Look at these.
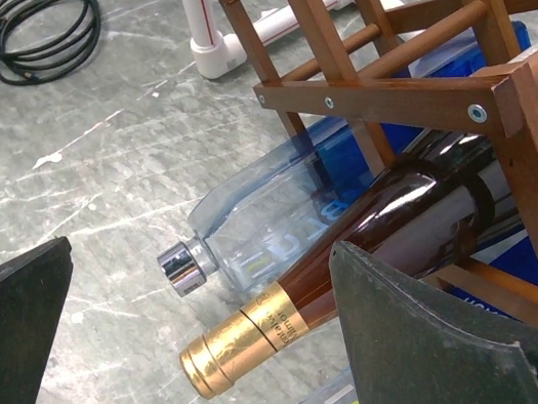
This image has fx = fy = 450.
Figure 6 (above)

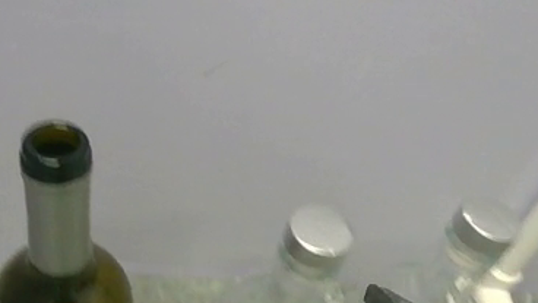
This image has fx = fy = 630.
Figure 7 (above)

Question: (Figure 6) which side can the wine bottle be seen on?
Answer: right

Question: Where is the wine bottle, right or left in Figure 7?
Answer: left

